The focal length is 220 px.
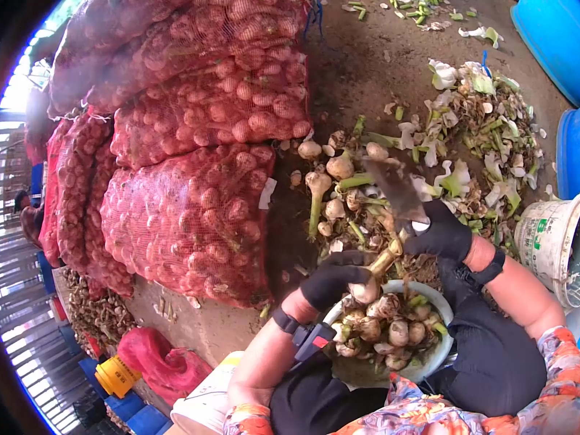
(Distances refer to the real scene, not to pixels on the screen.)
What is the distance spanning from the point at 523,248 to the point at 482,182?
0.694 feet

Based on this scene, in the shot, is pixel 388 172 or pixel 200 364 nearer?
pixel 388 172

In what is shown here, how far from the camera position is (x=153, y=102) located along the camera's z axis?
1.516 feet

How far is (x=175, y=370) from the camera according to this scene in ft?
2.231

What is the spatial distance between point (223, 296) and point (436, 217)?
509 millimetres

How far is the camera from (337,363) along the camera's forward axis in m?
0.499

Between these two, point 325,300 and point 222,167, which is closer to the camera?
point 325,300

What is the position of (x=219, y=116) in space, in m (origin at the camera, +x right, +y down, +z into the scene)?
(-0.167, -0.230, 0.456)

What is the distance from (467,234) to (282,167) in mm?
453

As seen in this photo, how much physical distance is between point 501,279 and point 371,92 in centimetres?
52.2

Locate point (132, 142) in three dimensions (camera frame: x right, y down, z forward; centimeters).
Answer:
(-46.5, -21.4, 49.8)

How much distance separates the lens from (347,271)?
27.8 cm

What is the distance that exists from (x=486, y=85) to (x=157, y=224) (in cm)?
88.6

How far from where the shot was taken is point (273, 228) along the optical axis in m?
0.575

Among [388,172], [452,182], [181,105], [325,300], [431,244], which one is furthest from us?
[181,105]

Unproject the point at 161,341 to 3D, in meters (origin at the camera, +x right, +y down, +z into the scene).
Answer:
(-0.608, 0.548, 0.773)

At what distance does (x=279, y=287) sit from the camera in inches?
21.89

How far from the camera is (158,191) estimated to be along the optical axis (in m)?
0.490

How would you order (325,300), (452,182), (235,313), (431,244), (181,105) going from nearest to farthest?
(431,244)
(325,300)
(452,182)
(181,105)
(235,313)

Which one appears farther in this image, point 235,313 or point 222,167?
point 235,313

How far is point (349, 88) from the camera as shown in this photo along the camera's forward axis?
49.8cm

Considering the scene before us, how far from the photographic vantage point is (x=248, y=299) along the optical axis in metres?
0.509

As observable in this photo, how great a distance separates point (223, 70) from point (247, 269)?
465mm
